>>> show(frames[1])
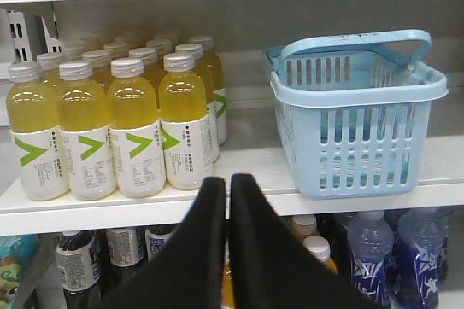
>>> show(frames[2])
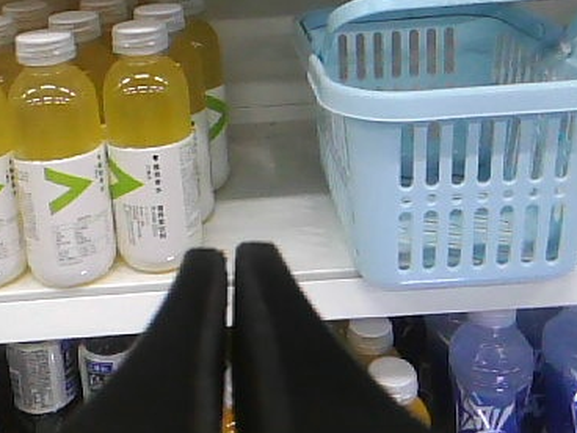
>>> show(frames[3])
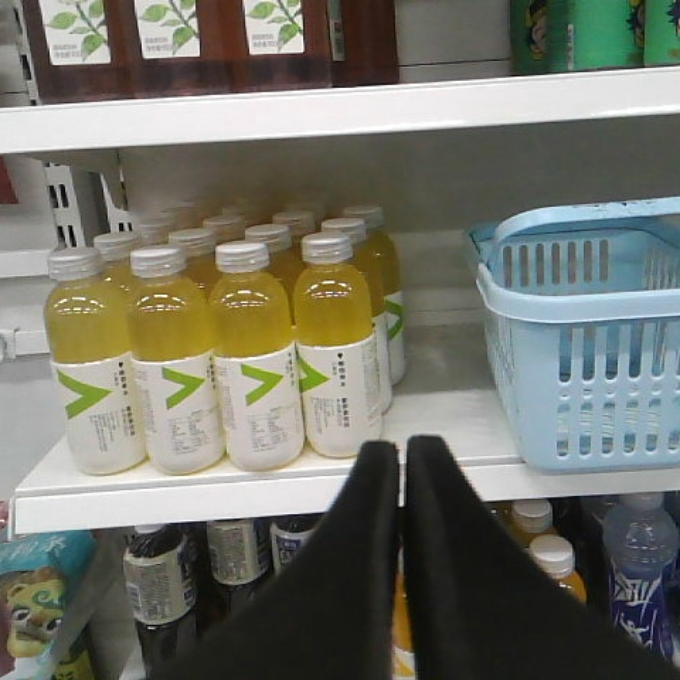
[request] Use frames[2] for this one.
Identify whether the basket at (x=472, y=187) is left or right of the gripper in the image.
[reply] Right.
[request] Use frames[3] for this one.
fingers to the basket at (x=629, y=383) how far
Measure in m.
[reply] About 0.42 m.
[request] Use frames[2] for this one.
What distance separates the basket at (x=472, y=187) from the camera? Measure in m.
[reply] About 0.50 m.
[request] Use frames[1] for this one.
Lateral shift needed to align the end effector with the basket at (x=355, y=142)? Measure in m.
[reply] 0.16 m right.
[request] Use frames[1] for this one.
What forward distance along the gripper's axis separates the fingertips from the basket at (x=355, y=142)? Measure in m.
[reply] About 0.34 m.
